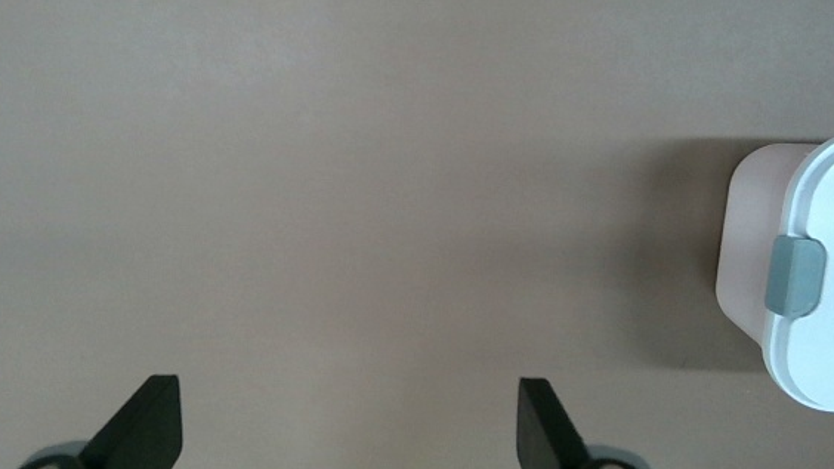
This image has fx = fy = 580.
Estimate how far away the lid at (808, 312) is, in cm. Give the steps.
Physical span ≈ 20.8 cm
Edge pixels: (808, 157), (808, 404)
Span in the image = 404 − 157 = 247 px
Depth = focal length × physical span ÷ span in the image = 580 × 20.8 ÷ 247 = 48.8 cm
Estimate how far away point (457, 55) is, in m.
0.589
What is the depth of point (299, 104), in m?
0.603
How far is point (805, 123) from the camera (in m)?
0.587
